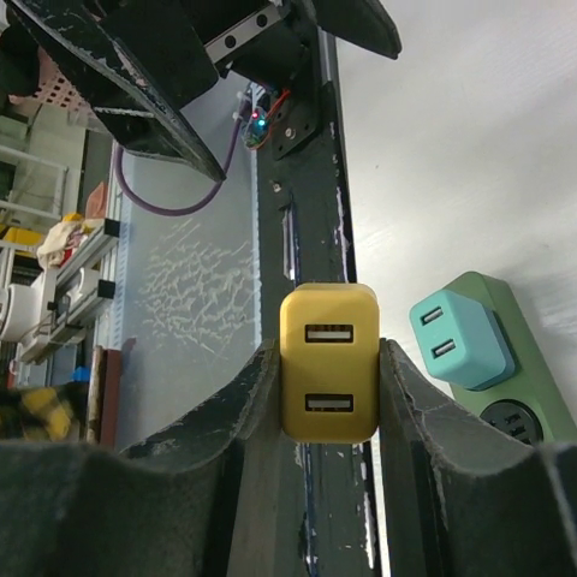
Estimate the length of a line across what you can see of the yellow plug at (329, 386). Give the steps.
Physical size ≈ 4.1 cm
Opposite edges: (329, 284), (329, 442)
Apparent size = 442 − 284 = 158 px
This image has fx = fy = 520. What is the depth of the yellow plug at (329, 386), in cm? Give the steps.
Distance = focal length × physical size ÷ apparent size = 520 × 4.1 ÷ 158 = 13.5 cm
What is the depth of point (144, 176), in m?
0.81
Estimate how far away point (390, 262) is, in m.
0.39
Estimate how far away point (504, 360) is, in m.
0.25
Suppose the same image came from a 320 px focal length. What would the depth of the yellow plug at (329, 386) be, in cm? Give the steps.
Distance = focal length × physical size ÷ apparent size = 320 × 4.1 ÷ 158 = 8.3 cm
